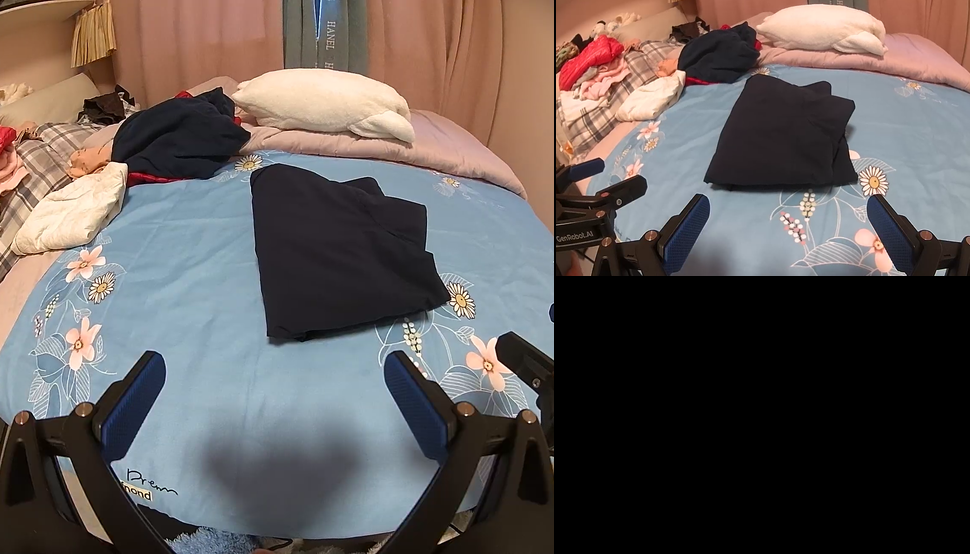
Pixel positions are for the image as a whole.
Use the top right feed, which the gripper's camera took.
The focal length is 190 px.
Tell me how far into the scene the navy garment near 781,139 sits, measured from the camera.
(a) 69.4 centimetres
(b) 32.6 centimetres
b
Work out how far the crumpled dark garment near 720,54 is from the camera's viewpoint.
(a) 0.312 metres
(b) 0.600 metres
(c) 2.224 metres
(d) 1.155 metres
b
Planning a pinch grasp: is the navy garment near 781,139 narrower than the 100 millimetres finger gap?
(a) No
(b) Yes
a
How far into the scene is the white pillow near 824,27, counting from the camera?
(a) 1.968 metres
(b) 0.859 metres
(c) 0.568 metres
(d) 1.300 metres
c
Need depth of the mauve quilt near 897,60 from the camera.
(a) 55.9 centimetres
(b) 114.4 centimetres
a
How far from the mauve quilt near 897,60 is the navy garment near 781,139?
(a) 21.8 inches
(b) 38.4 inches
a
